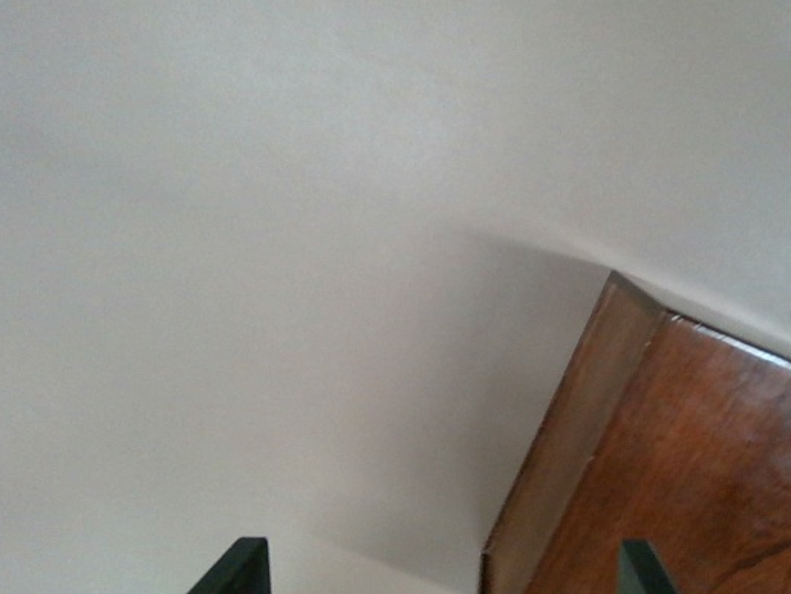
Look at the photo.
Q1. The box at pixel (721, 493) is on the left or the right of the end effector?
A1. Right.

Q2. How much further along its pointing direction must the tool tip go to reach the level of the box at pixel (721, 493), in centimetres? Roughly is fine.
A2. 24 cm.

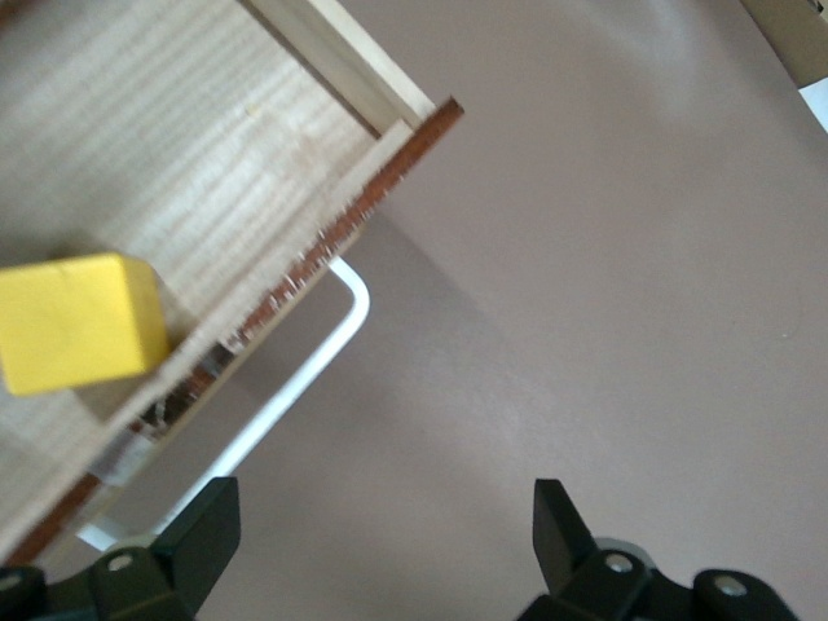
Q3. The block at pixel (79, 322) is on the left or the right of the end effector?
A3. Left.

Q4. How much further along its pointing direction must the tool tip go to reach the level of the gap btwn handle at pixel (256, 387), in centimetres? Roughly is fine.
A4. 21 cm.

